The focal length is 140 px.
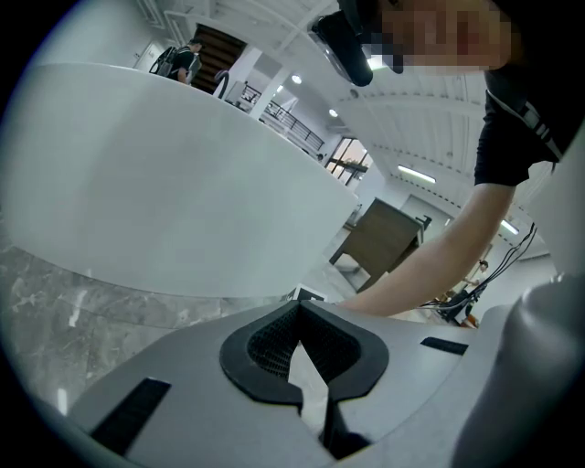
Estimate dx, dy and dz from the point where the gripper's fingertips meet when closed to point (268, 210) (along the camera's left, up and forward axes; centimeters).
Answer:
(8.5, 11.5, 25.4)

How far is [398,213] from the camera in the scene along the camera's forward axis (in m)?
0.961

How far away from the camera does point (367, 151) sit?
12.669ft

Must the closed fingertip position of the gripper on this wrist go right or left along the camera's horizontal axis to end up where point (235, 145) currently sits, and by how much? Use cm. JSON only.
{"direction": "left", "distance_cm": 13.3}

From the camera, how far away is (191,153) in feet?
0.679

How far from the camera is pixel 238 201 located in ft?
1.023

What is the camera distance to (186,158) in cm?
20.8

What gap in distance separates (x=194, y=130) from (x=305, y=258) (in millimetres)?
540

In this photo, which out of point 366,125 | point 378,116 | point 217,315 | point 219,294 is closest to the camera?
point 217,315

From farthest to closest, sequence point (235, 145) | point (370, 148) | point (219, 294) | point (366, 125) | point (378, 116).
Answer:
1. point (370, 148)
2. point (366, 125)
3. point (378, 116)
4. point (219, 294)
5. point (235, 145)

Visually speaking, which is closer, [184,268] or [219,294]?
[184,268]

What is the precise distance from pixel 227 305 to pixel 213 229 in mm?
317

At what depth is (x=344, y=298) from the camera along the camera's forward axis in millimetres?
935

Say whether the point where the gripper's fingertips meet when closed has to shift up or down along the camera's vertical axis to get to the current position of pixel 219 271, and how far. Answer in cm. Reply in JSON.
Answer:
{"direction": "down", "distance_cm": 7.0}

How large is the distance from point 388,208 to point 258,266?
43.46 inches

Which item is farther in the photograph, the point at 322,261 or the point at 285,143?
the point at 322,261

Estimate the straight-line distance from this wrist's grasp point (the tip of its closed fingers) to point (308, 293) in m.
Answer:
0.142

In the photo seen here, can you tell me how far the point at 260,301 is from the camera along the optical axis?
562 mm

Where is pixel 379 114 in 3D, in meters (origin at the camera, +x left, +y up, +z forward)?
(-1.869, 2.694, 2.281)

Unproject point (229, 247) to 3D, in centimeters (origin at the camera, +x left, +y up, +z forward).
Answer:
(19.2, -3.9, 37.4)

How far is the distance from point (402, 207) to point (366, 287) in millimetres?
4920

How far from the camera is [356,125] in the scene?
120.86 inches

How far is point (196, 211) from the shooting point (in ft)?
0.908

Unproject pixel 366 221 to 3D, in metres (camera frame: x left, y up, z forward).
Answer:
(-0.624, 0.106, 1.161)

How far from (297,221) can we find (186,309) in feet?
1.552

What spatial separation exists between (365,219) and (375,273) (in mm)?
480

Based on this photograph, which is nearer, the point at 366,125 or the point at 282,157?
the point at 282,157
